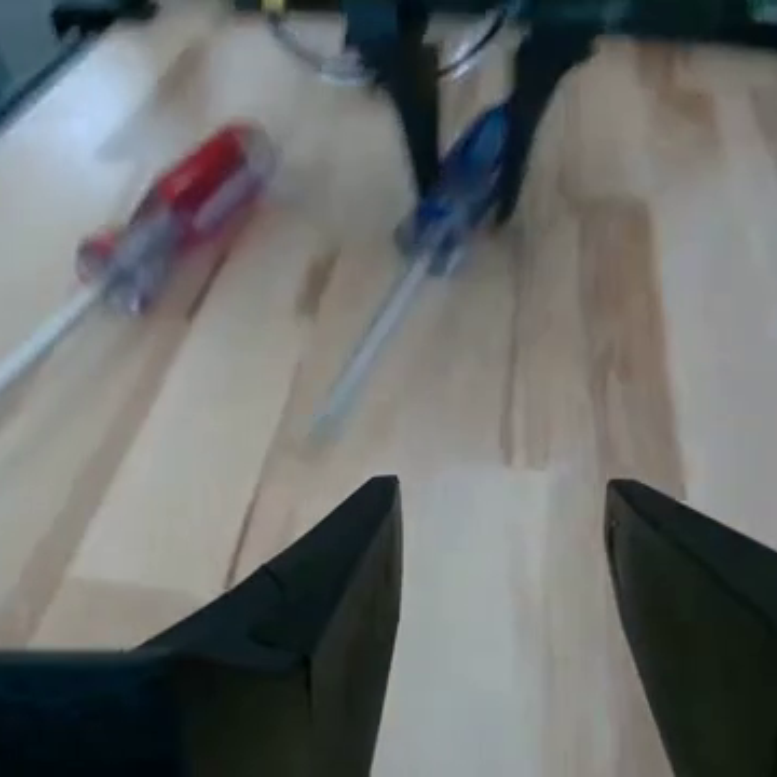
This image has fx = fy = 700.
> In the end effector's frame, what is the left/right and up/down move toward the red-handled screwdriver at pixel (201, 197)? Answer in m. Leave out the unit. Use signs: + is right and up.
(-0.107, 0.031)
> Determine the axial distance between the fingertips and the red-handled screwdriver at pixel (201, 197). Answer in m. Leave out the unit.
0.192
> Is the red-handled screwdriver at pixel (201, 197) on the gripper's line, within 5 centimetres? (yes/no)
No.
